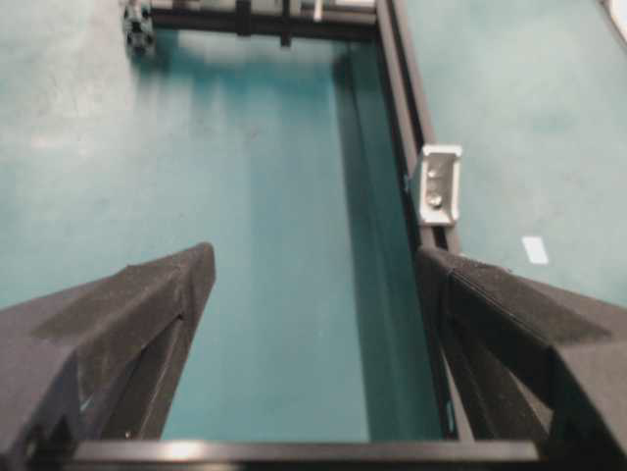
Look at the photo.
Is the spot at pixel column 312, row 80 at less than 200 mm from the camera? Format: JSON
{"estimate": false}
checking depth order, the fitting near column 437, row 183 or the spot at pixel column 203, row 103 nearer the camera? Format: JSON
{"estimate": "fitting near column 437, row 183"}
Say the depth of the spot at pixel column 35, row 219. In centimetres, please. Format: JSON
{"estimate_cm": 32.5}
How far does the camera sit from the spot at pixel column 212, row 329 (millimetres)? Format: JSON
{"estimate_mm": 296}
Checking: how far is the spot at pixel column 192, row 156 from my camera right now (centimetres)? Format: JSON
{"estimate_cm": 36.5}
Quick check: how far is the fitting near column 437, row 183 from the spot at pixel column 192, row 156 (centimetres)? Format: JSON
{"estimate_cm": 14.3}
